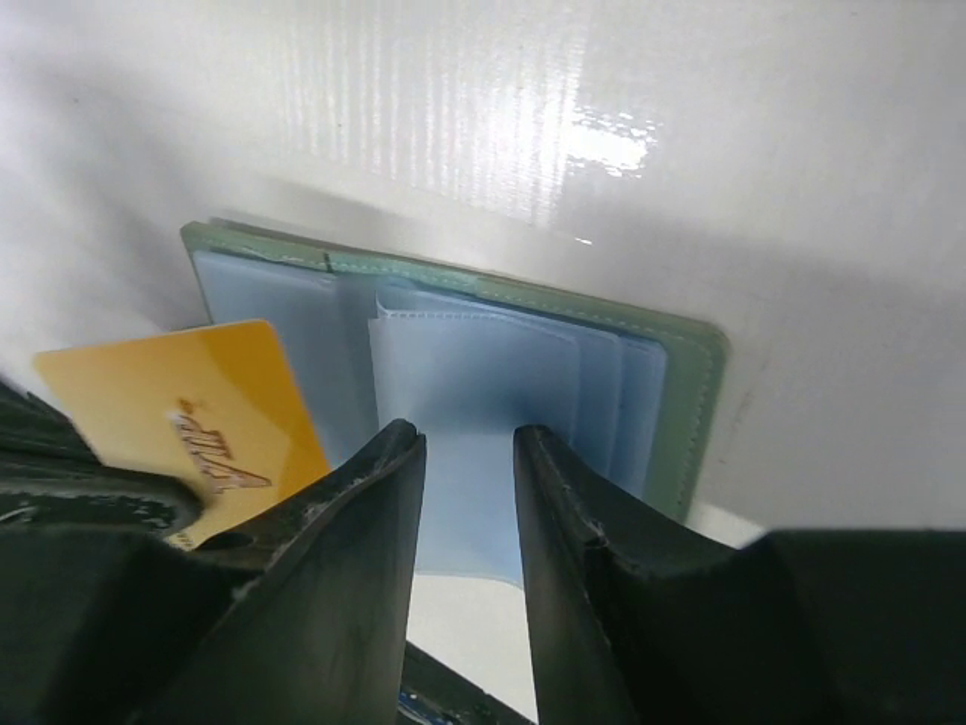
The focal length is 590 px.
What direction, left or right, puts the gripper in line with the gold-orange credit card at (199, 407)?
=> left
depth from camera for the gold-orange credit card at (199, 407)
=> 13.0 cm
